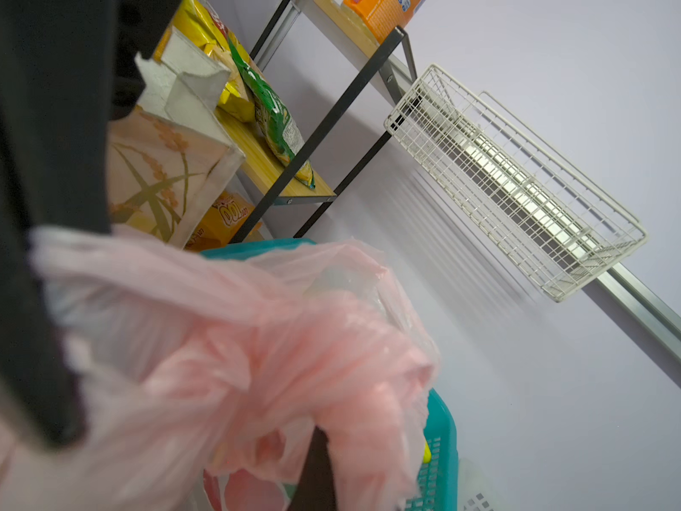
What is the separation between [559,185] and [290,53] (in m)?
0.62

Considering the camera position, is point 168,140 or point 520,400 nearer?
point 168,140

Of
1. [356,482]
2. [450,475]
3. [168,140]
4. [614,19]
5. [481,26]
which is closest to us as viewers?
[356,482]

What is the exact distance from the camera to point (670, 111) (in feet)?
1.13

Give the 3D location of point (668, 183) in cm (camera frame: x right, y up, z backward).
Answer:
(39.2, 8.1, -34.5)

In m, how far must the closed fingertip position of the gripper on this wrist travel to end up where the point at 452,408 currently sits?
0.45

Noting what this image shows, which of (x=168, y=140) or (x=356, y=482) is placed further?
(x=168, y=140)

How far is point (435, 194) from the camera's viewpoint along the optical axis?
1.617 feet

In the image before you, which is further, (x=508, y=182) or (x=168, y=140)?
(x=508, y=182)

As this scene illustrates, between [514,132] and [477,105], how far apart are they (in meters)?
0.07

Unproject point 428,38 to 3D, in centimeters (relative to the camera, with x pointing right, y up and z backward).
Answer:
(15.2, 35.3, -48.9)

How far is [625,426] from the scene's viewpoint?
0.37 metres

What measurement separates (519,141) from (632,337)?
0.915ft

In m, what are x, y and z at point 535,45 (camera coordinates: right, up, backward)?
(0.282, 0.285, -0.411)

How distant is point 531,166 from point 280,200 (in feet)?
1.18

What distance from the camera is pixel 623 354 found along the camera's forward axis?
1.206ft

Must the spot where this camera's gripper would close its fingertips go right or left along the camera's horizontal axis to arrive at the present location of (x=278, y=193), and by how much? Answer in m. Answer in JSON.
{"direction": "left", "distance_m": 0.068}

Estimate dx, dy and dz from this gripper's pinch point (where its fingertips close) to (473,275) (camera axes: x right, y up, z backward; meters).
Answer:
(0.212, 0.019, -0.362)

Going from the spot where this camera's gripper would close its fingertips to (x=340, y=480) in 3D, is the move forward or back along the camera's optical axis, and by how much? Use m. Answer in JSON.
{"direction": "back", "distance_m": 0.033}

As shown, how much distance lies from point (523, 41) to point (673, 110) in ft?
0.65

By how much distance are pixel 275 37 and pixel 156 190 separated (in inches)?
24.73

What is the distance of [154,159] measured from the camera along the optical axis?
0.20 m

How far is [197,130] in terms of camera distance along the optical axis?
0.21 m

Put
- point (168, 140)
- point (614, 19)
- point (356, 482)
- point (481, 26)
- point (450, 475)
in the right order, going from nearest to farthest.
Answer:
point (356, 482)
point (168, 140)
point (450, 475)
point (614, 19)
point (481, 26)

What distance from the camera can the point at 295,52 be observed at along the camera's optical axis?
2.156ft

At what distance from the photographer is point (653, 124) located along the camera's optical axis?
1.151 feet

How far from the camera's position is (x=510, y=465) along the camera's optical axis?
425mm
